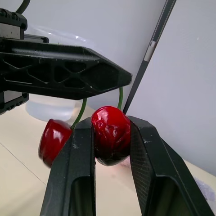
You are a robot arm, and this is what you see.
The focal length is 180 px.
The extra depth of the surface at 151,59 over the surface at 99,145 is 590 mm.
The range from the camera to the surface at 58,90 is 95 mm.
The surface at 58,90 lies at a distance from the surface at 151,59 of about 636 mm.
